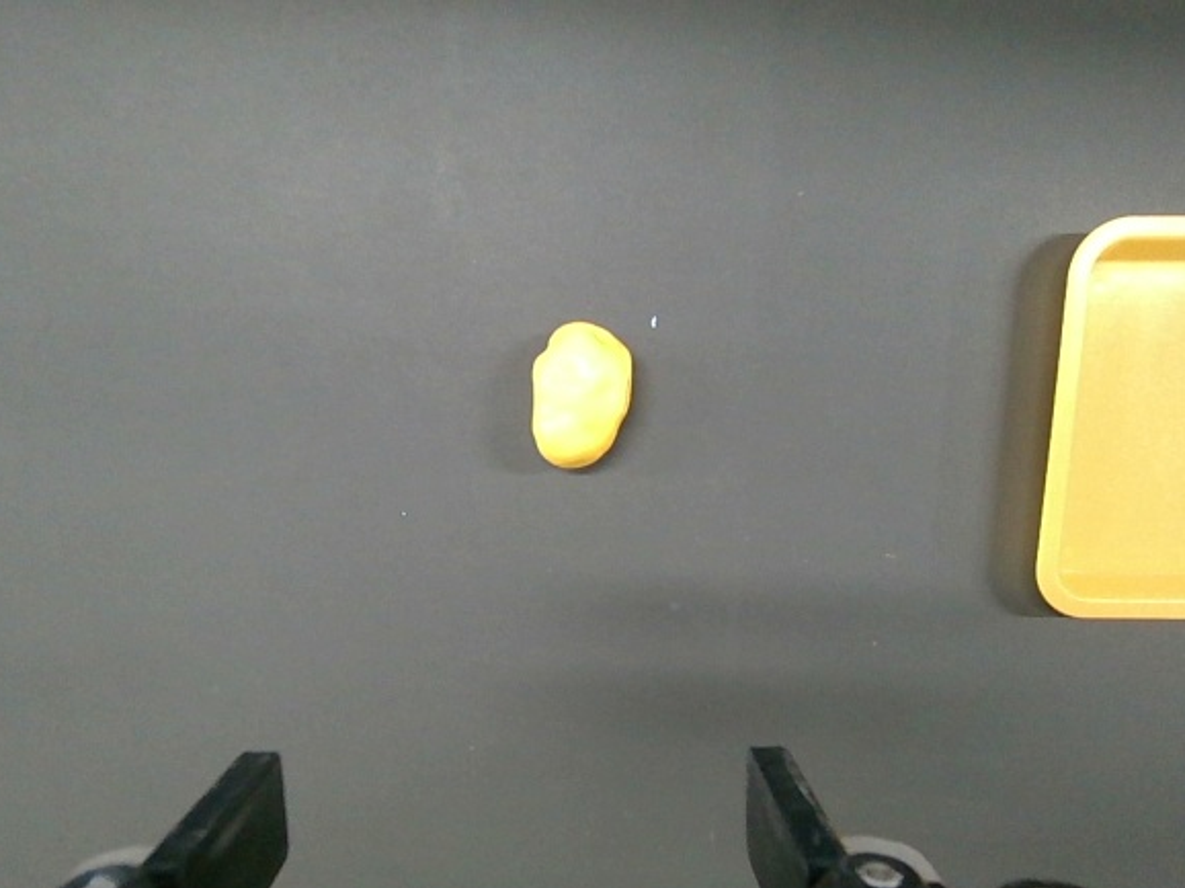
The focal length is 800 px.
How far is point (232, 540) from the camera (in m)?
0.564
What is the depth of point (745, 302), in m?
0.532
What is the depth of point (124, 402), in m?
0.549
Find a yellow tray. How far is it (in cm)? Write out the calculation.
Pixel: (1128, 521)
Edge pixels: (1127, 218), (1127, 616)
Span in pixels = 616 - 218 = 398 px
Physical span ≈ 26.4 cm
Depth = focal length · physical span / span in pixels = 800 · 26.4 / 398 = 53.1 cm
